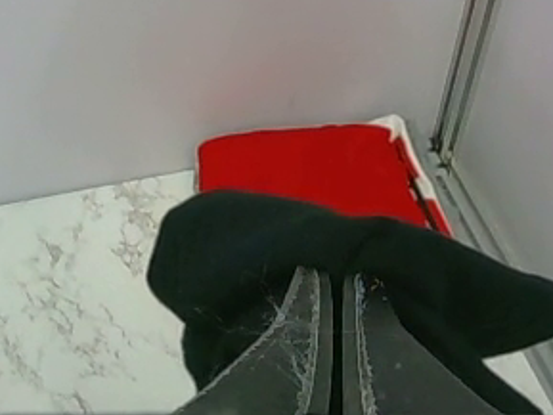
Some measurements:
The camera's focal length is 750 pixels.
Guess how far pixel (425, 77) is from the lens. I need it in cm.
About 91.0 cm.
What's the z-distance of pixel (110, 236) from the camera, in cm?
About 85.8 cm.
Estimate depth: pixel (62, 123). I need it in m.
About 0.816 m.
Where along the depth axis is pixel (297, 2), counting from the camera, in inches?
About 30.4 in.
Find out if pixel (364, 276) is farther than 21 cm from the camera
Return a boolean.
False
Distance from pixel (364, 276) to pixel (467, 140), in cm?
About 84.8 cm.
